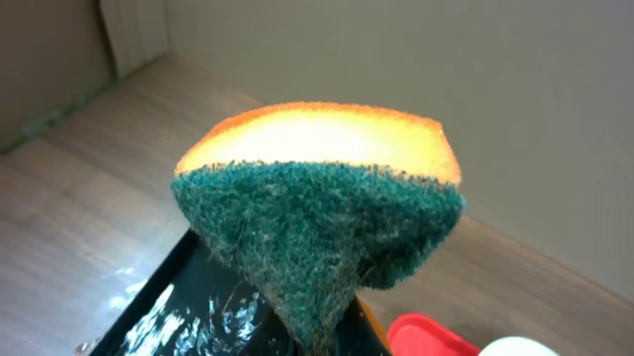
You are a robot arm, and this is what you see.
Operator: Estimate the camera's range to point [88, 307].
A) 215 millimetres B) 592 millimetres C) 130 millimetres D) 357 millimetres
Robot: D) 357 millimetres
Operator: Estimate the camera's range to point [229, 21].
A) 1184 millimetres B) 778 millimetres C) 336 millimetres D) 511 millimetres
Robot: D) 511 millimetres
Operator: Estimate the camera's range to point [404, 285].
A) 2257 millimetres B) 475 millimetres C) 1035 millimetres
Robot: B) 475 millimetres
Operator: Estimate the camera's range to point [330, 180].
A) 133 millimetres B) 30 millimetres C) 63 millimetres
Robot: C) 63 millimetres
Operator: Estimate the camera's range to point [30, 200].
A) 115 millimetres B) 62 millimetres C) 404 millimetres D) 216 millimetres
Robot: C) 404 millimetres
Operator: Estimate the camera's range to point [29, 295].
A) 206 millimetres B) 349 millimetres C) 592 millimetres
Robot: B) 349 millimetres
